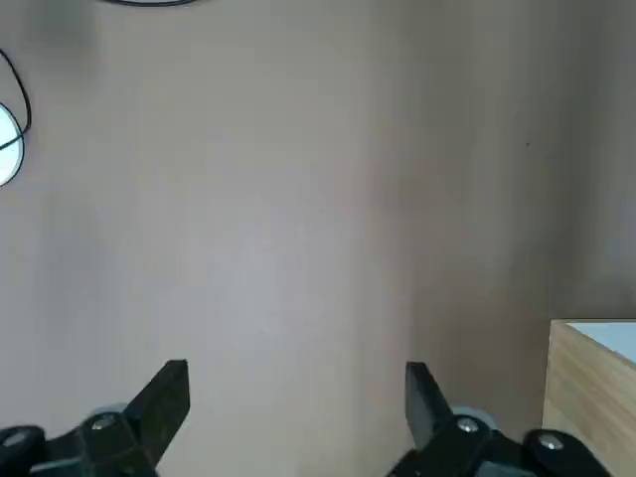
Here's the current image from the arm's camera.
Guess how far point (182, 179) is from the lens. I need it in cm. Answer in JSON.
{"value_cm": 57.7}

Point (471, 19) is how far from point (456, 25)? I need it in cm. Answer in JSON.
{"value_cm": 2.1}

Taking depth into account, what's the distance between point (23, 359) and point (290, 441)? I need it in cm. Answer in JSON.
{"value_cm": 46.3}

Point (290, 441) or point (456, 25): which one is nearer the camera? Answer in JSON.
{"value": "point (456, 25)"}

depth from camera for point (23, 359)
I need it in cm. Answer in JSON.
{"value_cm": 63.2}

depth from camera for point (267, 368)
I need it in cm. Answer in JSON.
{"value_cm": 61.7}

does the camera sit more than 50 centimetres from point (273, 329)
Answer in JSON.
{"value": true}

